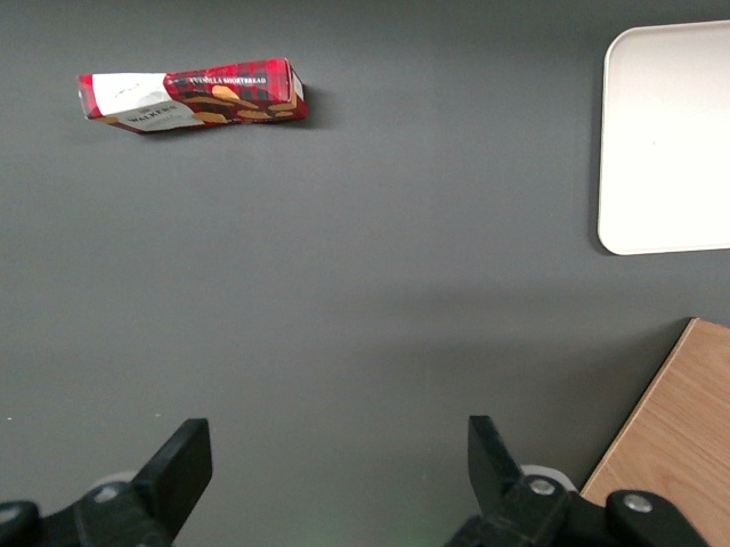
The real-world distance between the cabinet near 674,443 and the surface at 492,522 is approximately 577 millimetres.
In the real scene, the surface at 290,92 and the surface at 321,29 are separated by 131 millimetres, point to point.
The distance from the surface at 430,45 to the surface at 386,375 is 422 millimetres.
The estimated depth of the surface at 430,45 from the camera is 519 millimetres.
Measured from the camera, the surface at 386,375 is 609 millimetres away.
The depth of the cabinet near 674,443 minus the depth of the surface at 492,522 comes out to 440 millimetres.
The Euclidean distance from the surface at 126,149 to the surface at 106,226 measures 102 millimetres.
